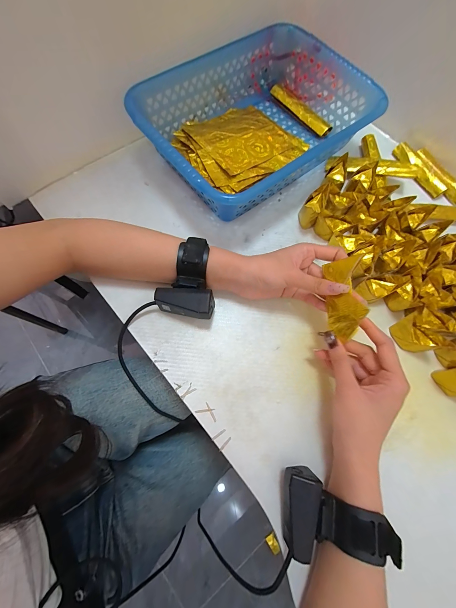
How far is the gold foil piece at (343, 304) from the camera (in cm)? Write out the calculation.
Edges: (340, 259), (350, 339)
Physical size ≈ 8.7 cm
Size in pixels = √((350 - 340)² + (339 - 259)²) = 81 px
Focal length ≈ 250 px
Distance from the camera = focal length · physical size / size in pixels = 250 · 8.7 / 81 = 26.9 cm
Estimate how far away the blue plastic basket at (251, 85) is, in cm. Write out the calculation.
Edges: (169, 164), (338, 53)
Physical size ≈ 31.5 cm
Size in pixels = √((338 - 169)² + (164 - 53)²) = 202 px
Distance from the camera = focal length · physical size / size in pixels = 250 · 31.5 / 202 = 39.0 cm
